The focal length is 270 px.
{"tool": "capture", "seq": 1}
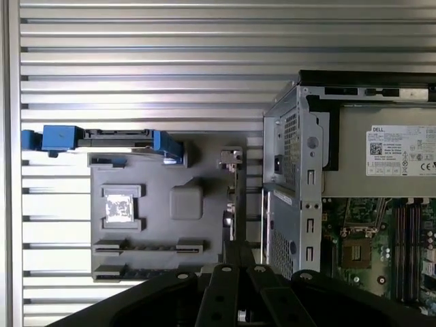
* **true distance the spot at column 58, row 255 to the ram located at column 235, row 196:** 0.278m
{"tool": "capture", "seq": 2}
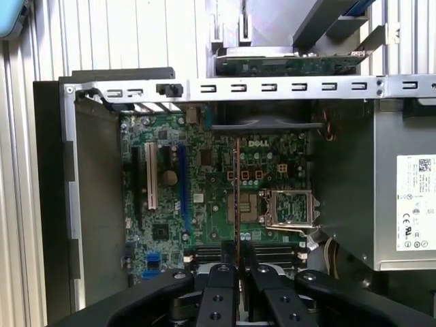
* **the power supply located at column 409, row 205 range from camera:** 0.216m
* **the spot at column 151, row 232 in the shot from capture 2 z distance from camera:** 0.361m
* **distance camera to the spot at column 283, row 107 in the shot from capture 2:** 0.213m
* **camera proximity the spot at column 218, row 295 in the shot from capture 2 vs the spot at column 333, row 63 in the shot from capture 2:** The spot at column 218, row 295 in the shot from capture 2
